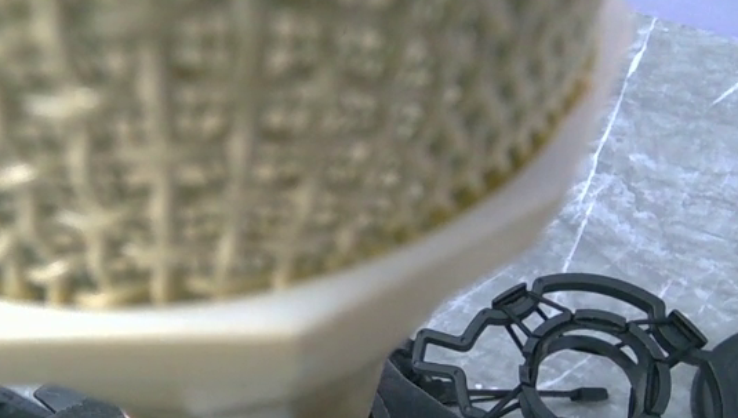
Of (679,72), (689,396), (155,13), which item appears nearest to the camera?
(155,13)

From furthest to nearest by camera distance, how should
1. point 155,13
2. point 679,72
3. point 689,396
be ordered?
1. point 679,72
2. point 689,396
3. point 155,13

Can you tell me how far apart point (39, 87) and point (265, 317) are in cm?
2.3

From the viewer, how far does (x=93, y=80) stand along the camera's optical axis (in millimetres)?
37

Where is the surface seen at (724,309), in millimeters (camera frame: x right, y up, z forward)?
(237, -69, 428)

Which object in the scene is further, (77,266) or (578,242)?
(578,242)

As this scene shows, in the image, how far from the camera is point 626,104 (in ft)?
1.677

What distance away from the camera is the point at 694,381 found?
0.407m

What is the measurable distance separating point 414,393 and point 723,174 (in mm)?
453

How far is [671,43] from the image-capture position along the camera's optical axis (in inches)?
20.80

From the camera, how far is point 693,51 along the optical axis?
520 mm

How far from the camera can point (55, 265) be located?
0.142ft

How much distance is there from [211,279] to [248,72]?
0.055 feet

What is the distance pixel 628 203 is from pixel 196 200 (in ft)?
1.566

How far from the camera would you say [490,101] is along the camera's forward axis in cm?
4.8

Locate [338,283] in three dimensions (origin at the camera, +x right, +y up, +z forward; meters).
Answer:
(-0.003, -0.006, 0.049)

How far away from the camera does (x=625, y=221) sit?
1.536 feet

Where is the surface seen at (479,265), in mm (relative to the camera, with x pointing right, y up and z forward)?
(10, -5, 55)

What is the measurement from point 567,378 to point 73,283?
428 millimetres

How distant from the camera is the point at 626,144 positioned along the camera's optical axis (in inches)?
19.51

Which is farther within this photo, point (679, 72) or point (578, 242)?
point (679, 72)

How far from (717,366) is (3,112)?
0.451 m

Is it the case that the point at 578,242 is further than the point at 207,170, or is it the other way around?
the point at 578,242
